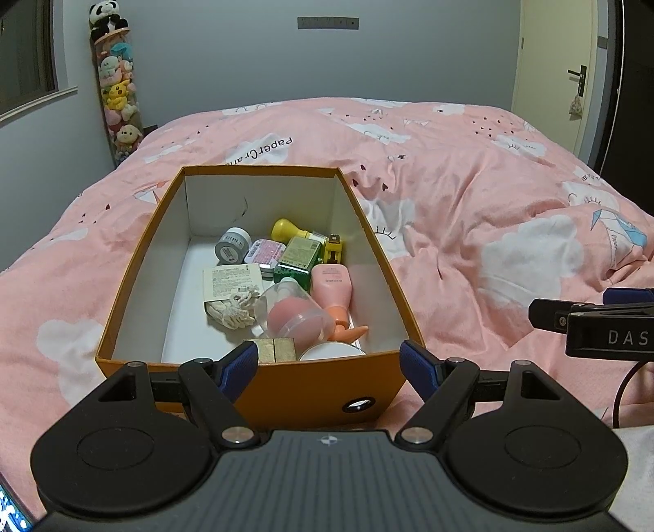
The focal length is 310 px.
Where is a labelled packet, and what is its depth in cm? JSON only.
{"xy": [231, 280], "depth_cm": 32.4}
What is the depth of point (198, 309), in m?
0.32
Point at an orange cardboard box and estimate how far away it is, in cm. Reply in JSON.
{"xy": [135, 261], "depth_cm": 21.3}
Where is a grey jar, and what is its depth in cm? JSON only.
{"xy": [231, 245], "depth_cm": 36.0}
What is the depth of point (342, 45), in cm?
165.8
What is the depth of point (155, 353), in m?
0.25
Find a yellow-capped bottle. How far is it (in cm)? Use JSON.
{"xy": [286, 229], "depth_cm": 40.4}
